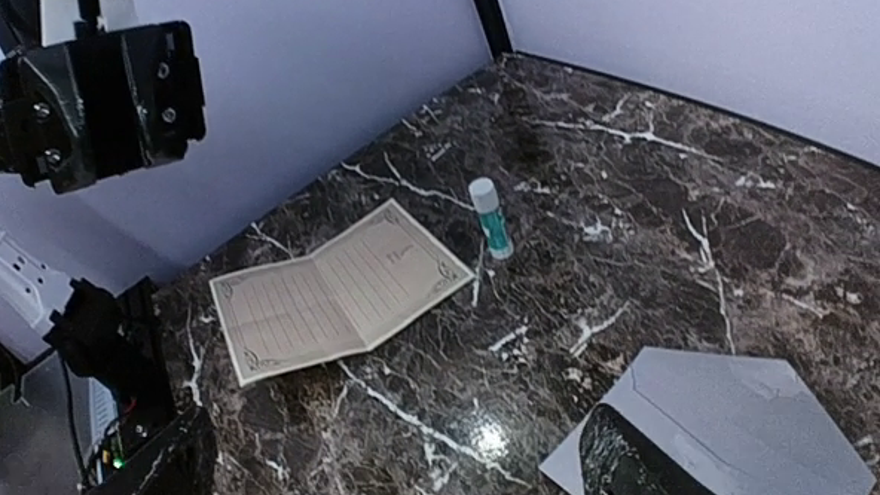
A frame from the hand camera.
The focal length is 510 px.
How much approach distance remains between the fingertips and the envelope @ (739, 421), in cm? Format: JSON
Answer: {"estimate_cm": 11.6}
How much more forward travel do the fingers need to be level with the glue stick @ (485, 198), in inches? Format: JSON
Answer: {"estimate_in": 13.5}
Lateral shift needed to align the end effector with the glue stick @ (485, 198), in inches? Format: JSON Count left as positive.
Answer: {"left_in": -3.1}
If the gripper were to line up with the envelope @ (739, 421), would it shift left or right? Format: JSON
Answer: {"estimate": "right"}
